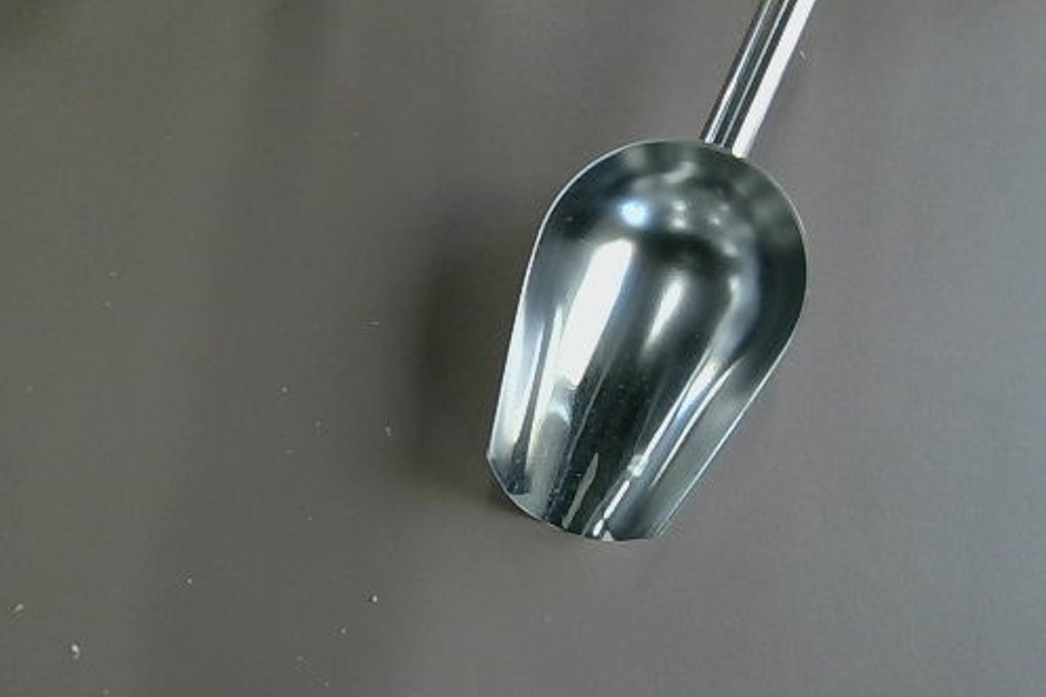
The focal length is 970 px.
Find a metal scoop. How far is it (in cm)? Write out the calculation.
Pixel: (661, 302)
Endpoints: (583, 533), (754, 19)
Apparent span = √((754 - 583)² + (533 - 19)²) = 542 px
Real span ≈ 19.4 cm
Depth = focal length · real span / apparent span = 970 · 19.4 / 542 = 34.7 cm
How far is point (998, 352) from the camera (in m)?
0.377
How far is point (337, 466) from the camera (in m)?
0.372
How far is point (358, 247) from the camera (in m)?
0.383
